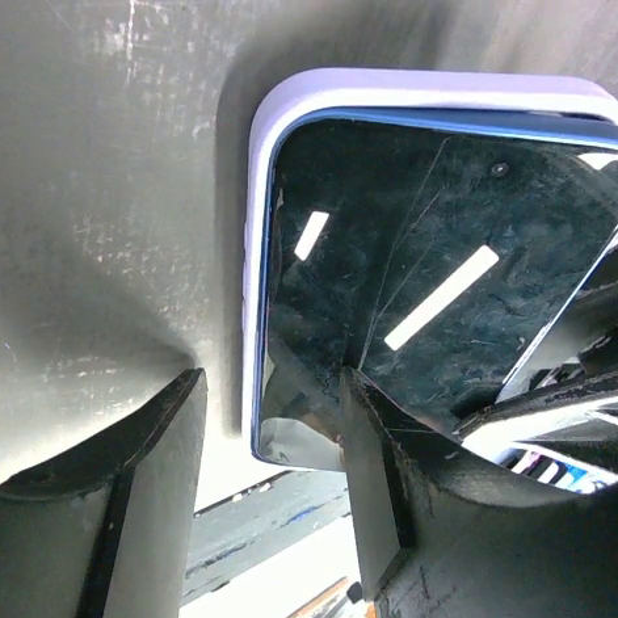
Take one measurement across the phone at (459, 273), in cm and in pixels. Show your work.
Actual size ≈ 8.3 cm
Edge pixels: (246, 266), (584, 278)
Apparent size = √((584 − 246)² + (278 − 266)²) = 338 px
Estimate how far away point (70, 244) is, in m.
0.10
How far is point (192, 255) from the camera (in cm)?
11.7
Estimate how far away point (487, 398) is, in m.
0.16
